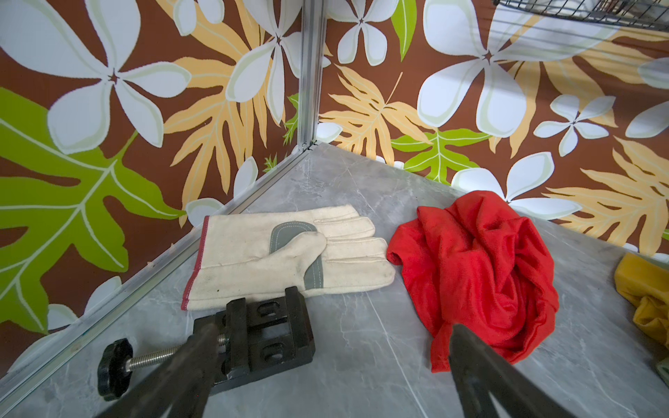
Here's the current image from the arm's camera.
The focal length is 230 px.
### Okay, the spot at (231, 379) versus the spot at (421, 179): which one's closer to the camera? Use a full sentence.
Looking at the spot at (231, 379) and the spot at (421, 179), the camera sits closer to the spot at (231, 379).

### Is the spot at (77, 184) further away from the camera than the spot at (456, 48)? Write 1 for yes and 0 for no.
0

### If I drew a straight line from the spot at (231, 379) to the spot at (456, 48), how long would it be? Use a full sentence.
In the real scene, the spot at (231, 379) and the spot at (456, 48) are separated by 53cm, point to point.

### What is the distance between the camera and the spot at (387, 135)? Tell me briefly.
The depth at the spot at (387, 135) is 54cm.

